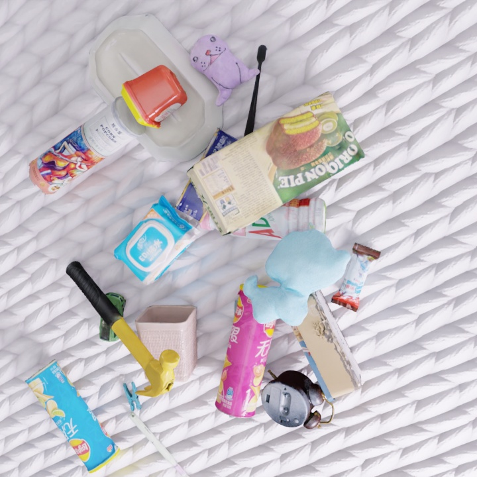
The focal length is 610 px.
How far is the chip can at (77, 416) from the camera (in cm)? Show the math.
Edges: (41, 369), (106, 463)
Actual size across the line of sight ≈ 21.4 cm
Size in the image = √((106 - 41)² + (463 - 369)²) = 114 px
Depth = focal length × actual size / size in the image = 610 × 21.4 / 114 = 114.5 cm
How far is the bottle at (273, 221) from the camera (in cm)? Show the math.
Edges: (201, 228), (325, 210)
Actual size across the line of sight ≈ 20.1 cm
Size in the image = √((325 - 201)² + (228 - 210)²) = 125 px
Depth = focal length × actual size / size in the image = 610 × 20.1 / 125 = 98.1 cm
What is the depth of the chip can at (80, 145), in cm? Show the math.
Edges: (35, 185), (132, 113)
Actual size across the line of sight ≈ 20.2 cm
Size in the image = √((132 - 35)² + (185 - 113)²) = 121 px
Depth = focal length × actual size / size in the image = 610 × 20.2 / 121 = 101.8 cm
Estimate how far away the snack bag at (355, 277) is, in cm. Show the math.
Edges: (367, 246), (343, 306)
Actual size across the line of sight ≈ 10.2 cm
Size in the image = √((367 - 343)² + (306 - 246)²) = 65 px
Depth = focal length × actual size / size in the image = 610 × 10.2 / 65 = 95.7 cm
